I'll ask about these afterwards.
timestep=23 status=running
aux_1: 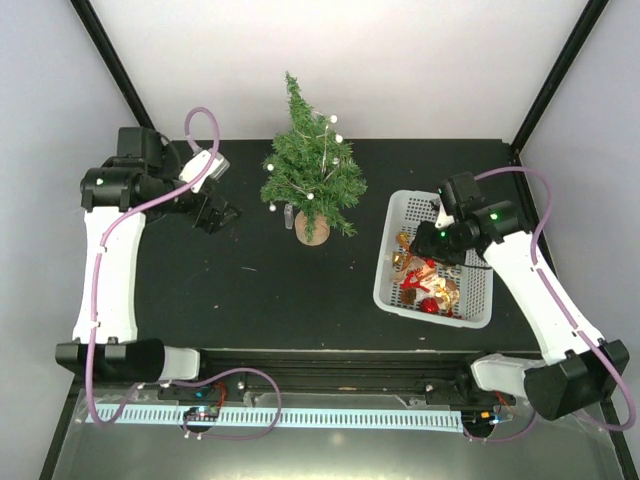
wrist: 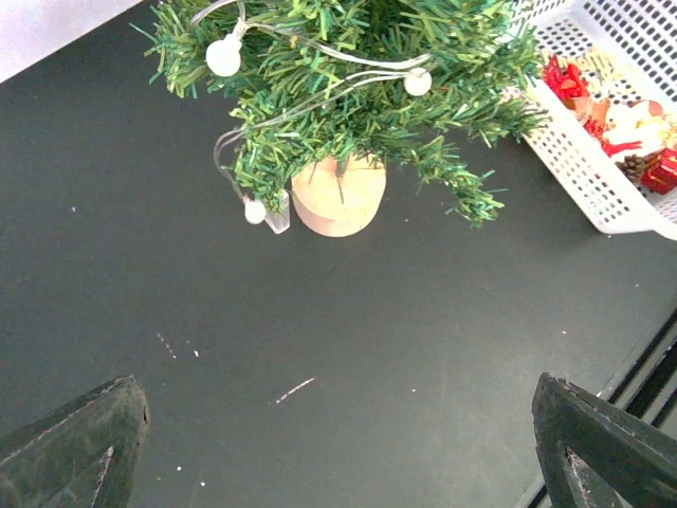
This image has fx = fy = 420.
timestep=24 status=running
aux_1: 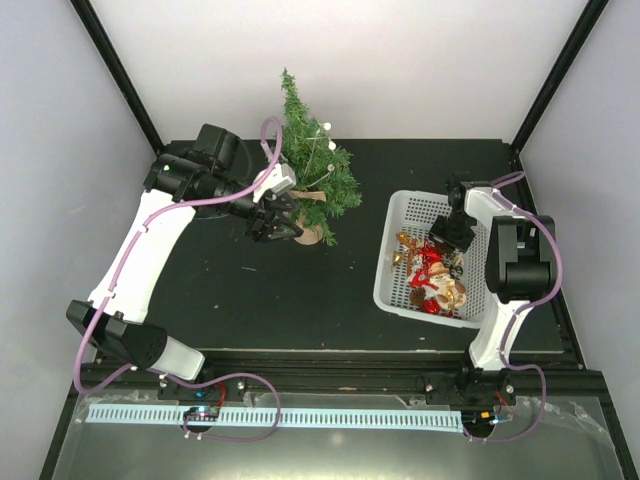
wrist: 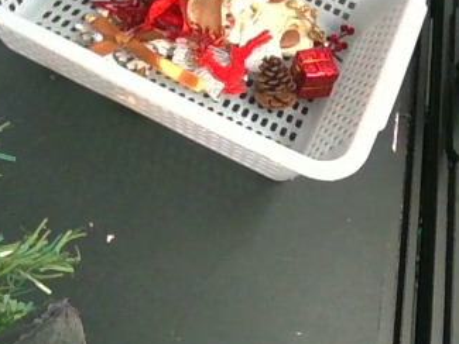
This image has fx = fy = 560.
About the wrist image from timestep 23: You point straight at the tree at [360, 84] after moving 0.7cm to the right and 5.8cm up.
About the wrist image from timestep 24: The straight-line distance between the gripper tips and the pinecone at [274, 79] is 39.8cm.
